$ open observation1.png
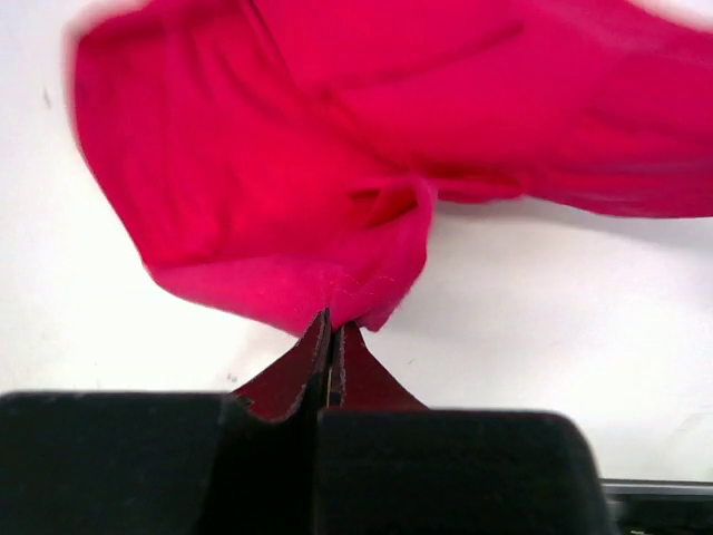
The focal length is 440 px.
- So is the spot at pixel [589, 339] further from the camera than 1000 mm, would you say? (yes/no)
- No.
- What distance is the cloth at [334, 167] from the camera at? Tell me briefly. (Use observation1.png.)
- Depth: 375 mm.
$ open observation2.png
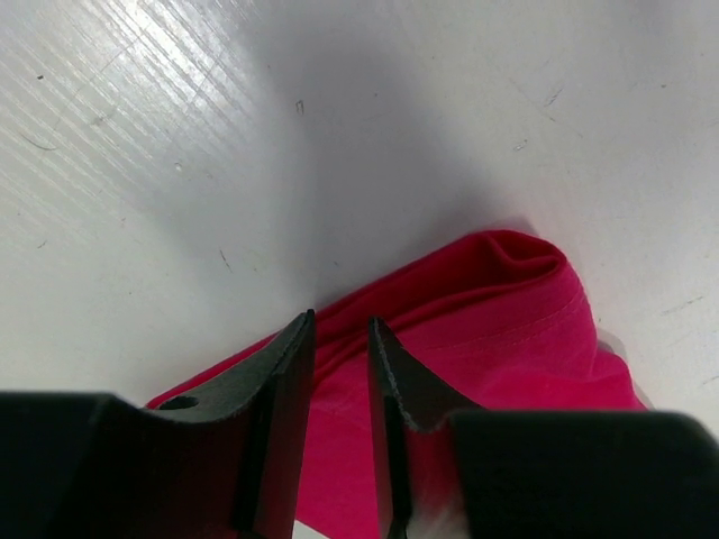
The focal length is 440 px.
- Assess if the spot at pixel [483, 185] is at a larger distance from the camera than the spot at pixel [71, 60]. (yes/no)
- Yes.
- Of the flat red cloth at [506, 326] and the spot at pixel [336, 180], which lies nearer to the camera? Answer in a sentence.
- That's the spot at pixel [336, 180].
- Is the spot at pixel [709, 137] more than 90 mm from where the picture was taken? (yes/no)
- Yes.
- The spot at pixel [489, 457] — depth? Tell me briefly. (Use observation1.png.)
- Estimated at 31 mm.
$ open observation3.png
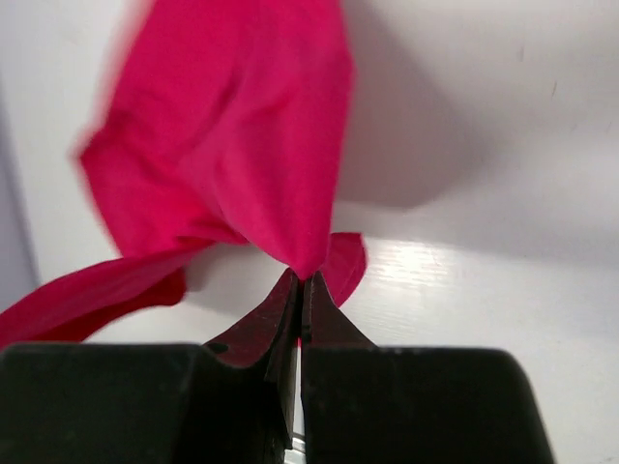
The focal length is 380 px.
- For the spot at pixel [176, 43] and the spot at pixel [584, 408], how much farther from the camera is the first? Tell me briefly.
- About 103 mm further away.
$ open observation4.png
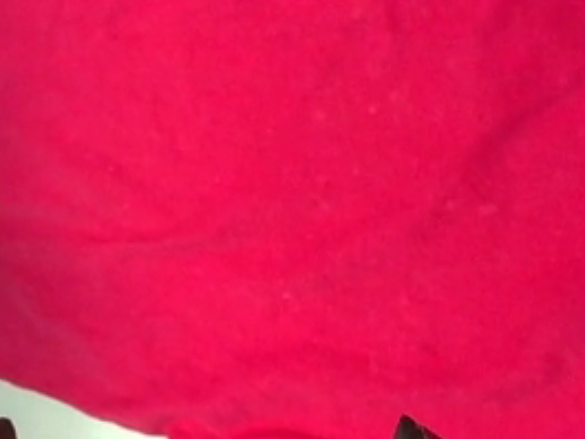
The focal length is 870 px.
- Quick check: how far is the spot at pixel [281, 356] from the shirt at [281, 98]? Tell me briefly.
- About 94 mm, straight-line.
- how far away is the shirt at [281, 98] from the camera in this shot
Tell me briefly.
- Somewhere near 275 mm.
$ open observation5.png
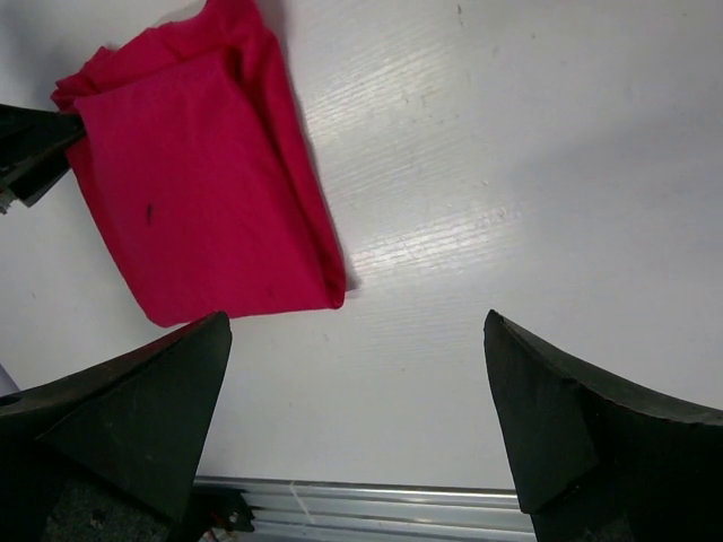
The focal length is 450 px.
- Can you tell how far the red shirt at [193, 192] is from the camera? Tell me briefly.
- Looks like 343 mm.
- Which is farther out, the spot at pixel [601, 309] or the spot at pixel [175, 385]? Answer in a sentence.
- The spot at pixel [601, 309] is farther.
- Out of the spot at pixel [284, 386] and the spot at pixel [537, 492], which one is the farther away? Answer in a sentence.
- That would be the spot at pixel [284, 386].
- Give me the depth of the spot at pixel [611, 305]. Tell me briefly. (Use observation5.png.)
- 289 mm from the camera.
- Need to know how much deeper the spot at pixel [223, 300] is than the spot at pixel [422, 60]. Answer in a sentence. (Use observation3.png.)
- The spot at pixel [223, 300] is farther by 170 mm.
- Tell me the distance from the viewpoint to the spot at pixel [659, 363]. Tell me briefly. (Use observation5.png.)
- Estimated at 293 mm.
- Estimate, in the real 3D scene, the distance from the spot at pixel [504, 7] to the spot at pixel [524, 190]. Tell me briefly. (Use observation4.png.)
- Straight line: 45 mm.
